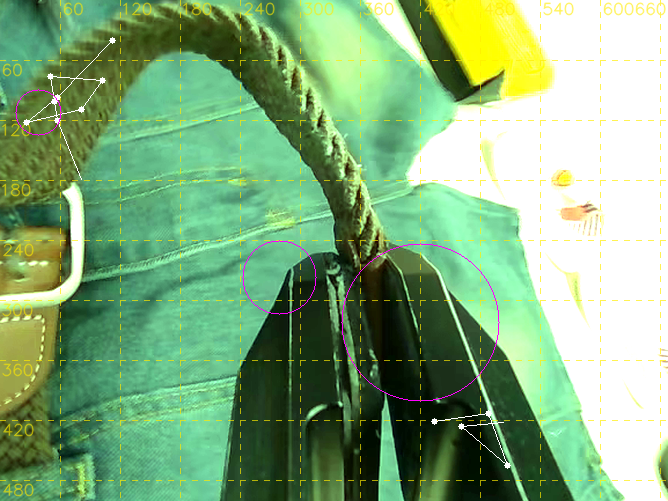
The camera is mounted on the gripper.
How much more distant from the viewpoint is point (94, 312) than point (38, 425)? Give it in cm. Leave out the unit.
3.7
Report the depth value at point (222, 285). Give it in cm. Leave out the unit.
22.6
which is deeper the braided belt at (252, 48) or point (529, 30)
point (529, 30)
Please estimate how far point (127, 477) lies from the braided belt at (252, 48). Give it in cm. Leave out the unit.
16.2
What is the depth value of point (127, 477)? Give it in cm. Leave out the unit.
16.7
